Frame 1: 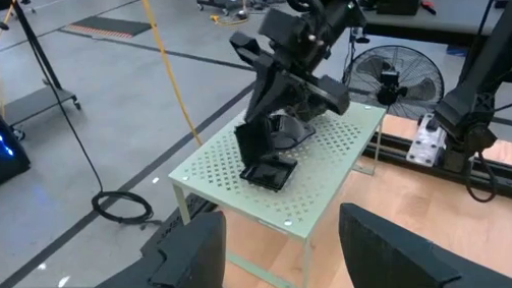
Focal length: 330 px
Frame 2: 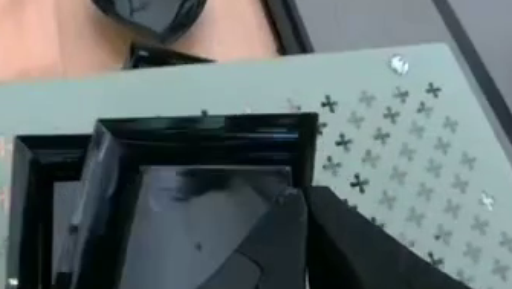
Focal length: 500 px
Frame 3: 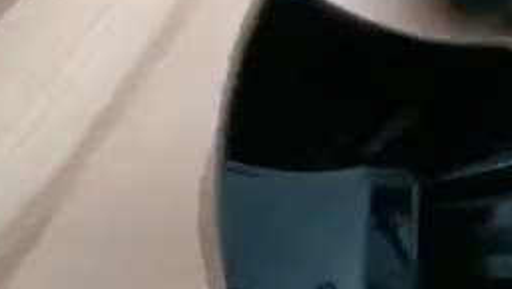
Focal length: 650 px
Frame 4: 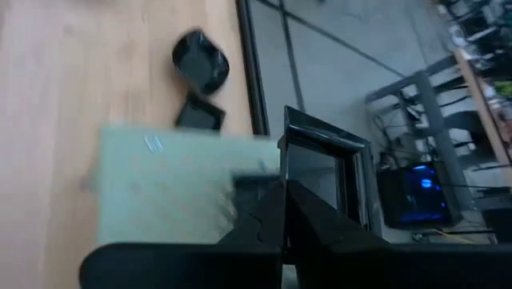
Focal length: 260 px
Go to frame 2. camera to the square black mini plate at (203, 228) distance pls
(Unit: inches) 5.1
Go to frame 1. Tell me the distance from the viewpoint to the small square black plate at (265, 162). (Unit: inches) 18.6
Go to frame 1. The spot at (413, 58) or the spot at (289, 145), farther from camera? spot at (413, 58)
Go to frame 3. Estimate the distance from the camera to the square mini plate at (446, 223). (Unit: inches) 5.9
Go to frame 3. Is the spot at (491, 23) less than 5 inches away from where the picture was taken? no
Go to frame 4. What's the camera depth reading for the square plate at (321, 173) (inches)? 5.2
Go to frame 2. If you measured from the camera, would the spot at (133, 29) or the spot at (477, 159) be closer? spot at (477, 159)
